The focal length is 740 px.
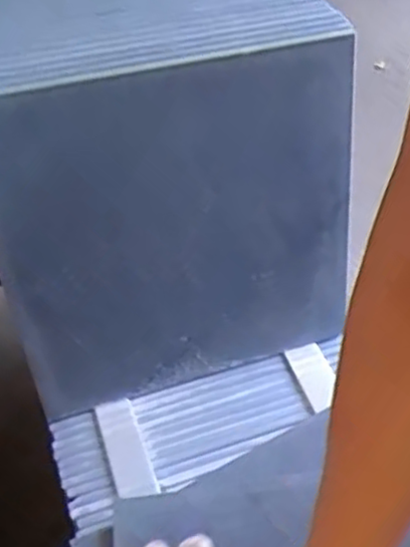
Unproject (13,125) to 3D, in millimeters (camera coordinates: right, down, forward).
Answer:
(-135, -104, 547)

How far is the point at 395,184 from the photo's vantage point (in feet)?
1.13

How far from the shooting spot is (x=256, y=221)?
25.80 inches

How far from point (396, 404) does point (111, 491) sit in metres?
0.36

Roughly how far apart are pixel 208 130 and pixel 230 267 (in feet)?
0.43

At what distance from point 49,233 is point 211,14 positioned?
227 mm

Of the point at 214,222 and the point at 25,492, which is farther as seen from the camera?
the point at 25,492

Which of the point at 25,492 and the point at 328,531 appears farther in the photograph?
the point at 25,492

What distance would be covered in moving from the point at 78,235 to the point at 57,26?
192 mm

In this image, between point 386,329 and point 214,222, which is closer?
point 386,329

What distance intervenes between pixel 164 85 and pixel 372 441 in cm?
32.5

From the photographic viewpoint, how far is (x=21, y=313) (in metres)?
0.63

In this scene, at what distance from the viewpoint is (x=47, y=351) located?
0.65 metres

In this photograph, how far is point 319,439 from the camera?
58.6 centimetres

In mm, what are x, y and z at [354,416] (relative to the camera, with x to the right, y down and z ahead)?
(79, 76, 381)

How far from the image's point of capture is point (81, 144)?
1.848 feet

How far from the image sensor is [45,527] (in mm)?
1202

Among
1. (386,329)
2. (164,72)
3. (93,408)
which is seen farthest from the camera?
(93,408)

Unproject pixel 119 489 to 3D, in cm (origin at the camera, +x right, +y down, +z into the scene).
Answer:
(-7.5, 19.0, 64.5)

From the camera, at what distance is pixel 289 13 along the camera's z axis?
0.63 meters

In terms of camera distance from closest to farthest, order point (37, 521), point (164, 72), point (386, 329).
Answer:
point (386, 329) → point (164, 72) → point (37, 521)

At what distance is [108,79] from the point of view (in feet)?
1.86

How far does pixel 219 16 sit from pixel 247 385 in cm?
33.9
